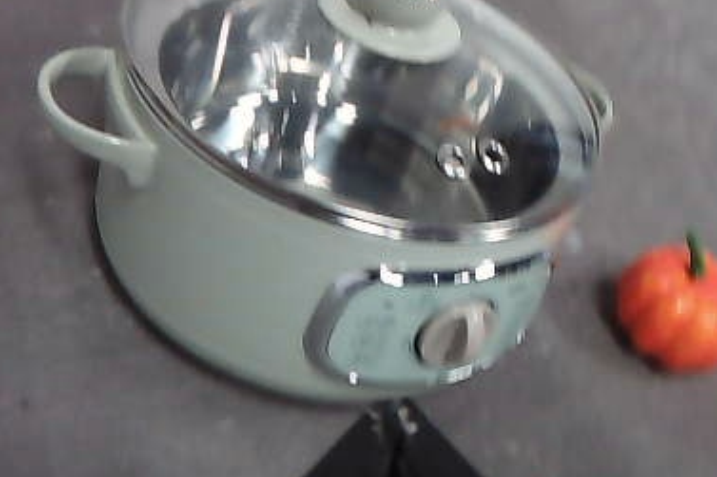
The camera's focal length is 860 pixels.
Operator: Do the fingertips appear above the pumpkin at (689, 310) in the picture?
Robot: no
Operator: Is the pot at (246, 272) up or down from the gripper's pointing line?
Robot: down
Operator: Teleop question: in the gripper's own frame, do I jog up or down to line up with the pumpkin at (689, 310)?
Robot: down
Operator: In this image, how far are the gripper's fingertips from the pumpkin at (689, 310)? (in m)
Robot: approximately 0.413 meters
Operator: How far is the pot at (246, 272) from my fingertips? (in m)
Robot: approximately 0.246 meters
